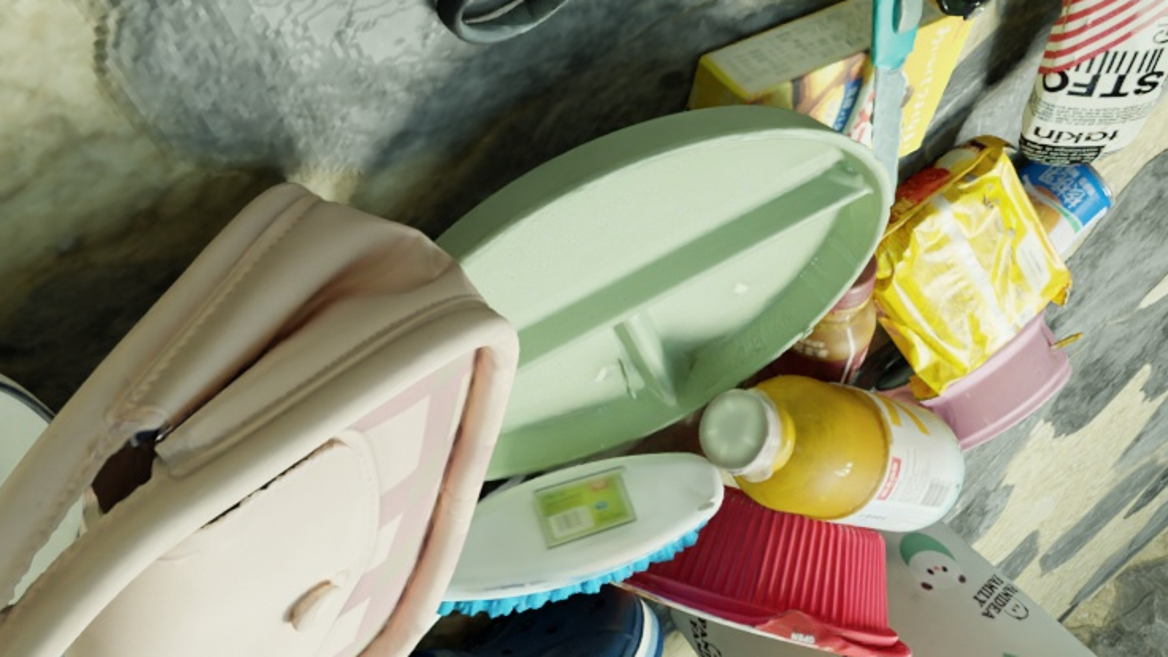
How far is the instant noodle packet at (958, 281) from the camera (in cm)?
79.1
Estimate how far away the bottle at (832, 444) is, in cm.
71.5
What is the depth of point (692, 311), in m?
0.567
